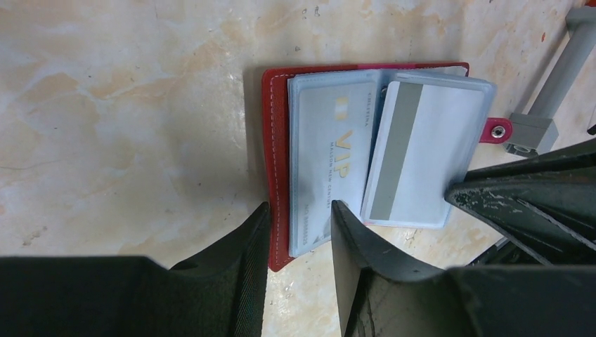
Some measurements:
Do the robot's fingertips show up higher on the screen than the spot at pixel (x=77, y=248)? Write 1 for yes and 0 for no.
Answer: 1
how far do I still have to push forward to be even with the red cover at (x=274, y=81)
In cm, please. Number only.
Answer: 2.9
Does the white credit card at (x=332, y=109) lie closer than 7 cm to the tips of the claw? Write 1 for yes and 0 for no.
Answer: 1
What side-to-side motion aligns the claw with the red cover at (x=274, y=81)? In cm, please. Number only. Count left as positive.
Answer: 1.2
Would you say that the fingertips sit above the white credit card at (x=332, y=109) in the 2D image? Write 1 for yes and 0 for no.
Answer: 0
